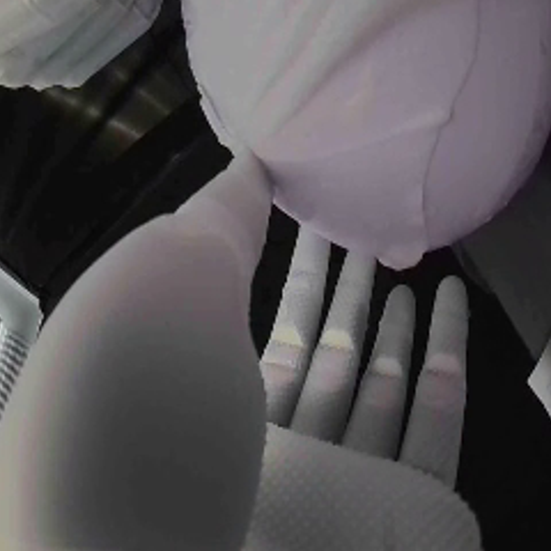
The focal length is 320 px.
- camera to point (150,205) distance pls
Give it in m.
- 1.186 m
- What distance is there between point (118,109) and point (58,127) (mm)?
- 251 mm
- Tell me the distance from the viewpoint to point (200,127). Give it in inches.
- 45.7 in
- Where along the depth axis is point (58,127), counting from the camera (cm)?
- 95.4 cm
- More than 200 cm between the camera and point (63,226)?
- no
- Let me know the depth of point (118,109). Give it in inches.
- 40.0 in
